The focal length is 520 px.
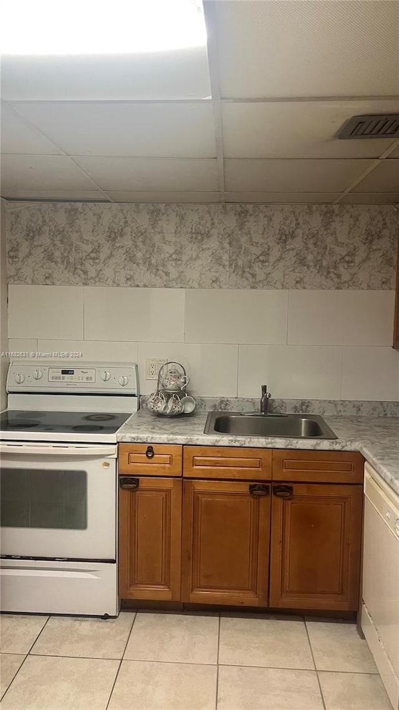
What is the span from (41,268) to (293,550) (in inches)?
79.8

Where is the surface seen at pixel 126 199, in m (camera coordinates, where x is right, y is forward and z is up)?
(-0.40, 2.88, 0.85)

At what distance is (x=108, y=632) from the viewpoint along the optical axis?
2.36m

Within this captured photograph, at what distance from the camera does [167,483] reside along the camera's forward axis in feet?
8.02

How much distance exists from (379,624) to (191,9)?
6.83 ft

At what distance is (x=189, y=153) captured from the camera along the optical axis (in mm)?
2064

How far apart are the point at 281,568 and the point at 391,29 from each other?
2.13 meters

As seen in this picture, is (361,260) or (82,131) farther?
(361,260)

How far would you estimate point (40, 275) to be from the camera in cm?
300

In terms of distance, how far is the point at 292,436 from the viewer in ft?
8.08

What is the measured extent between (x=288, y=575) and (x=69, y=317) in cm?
180

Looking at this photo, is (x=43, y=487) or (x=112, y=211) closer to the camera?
(x=43, y=487)

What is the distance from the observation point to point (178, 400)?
2764 millimetres

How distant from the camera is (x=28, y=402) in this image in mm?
2986

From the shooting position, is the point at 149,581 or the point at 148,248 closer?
the point at 149,581

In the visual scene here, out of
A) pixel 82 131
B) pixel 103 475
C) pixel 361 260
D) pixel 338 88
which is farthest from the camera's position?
pixel 361 260

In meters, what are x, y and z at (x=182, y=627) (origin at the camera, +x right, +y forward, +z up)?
(-0.08, 2.40, -1.25)

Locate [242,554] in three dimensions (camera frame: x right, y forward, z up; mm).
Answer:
(203, 2447, -933)

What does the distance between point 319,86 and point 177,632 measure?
2.24m

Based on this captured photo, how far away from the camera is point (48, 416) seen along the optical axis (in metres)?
2.83

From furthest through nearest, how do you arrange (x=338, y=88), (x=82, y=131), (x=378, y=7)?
1. (x=82, y=131)
2. (x=338, y=88)
3. (x=378, y=7)

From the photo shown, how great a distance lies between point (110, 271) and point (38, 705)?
2.06m

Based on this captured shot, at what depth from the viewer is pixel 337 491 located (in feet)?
7.80
